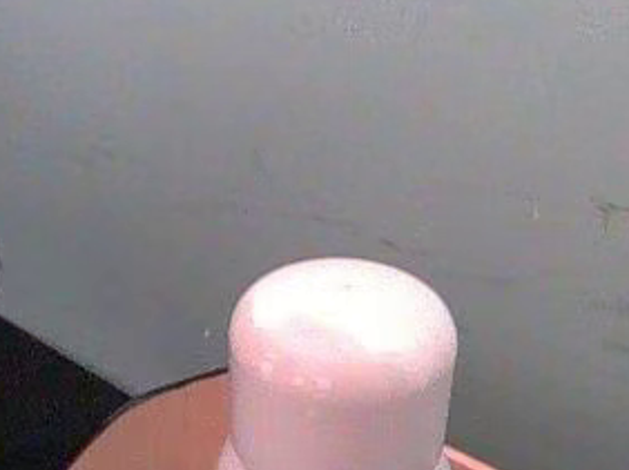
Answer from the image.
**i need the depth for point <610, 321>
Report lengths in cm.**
Somewhere near 38.9 cm.

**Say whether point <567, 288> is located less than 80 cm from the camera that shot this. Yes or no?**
yes

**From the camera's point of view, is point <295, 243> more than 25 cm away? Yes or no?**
yes

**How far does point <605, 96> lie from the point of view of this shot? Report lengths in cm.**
Point <605, 96> sits about 37.5 cm away.

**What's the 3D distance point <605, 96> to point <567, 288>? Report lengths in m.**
approx 0.087 m

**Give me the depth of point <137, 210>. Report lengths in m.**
Roughly 0.635 m from the viewpoint.

